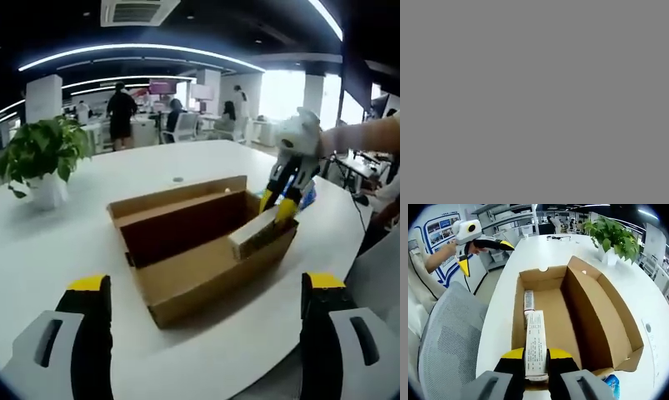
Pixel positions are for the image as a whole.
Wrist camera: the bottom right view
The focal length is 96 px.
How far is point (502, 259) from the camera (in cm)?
221.0
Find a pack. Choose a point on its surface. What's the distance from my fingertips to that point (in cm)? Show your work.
Where the fingertips would meet: pixel (544, 345), depth ≈ 12.8 cm
Pack: pixel (536, 342), depth ≈ 12.1 cm
Forward = object depth - fingertip depth = 12.1 - 12.8 = -0.7 cm
Right of the fingertips ≈ -1.1 cm
Down from the fingertips ≈ -0.7 cm
Distance = √(forward² + right² + down²) = √((-0.7)² + (-1.1)² + (-0.7)²) = 1.5 cm
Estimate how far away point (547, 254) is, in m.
0.560
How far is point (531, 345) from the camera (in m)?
0.118
